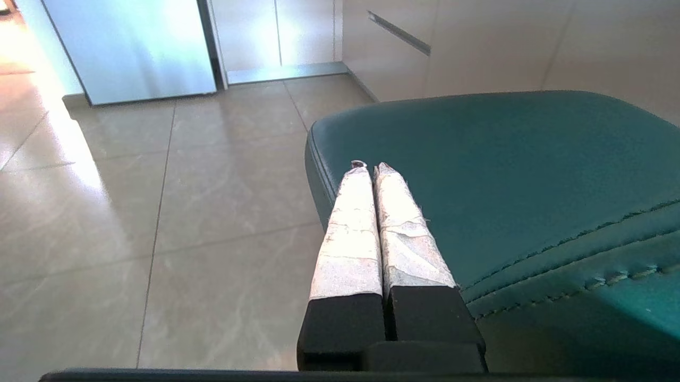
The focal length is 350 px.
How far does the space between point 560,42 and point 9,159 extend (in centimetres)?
190.3

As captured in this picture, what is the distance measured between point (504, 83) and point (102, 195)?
4.348ft

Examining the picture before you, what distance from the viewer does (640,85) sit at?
19.49 inches

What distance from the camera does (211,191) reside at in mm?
1271

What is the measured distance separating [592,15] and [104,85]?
1.833 meters

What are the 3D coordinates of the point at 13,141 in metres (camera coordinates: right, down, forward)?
(-1.436, -0.240, 1.484)

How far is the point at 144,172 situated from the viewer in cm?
134.8

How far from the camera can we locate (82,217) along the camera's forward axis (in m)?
1.130

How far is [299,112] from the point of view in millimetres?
1840

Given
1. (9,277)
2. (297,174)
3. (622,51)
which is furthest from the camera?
(297,174)

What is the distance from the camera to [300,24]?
1.825 meters

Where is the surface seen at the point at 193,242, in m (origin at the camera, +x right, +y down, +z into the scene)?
(-0.459, 0.145, 1.064)

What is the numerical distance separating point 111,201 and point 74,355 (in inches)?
23.09

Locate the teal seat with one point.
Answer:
(504, 170)

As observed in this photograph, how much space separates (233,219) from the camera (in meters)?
1.156

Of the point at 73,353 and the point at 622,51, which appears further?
the point at 73,353

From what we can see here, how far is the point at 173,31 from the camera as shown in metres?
1.566

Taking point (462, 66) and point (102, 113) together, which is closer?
point (462, 66)
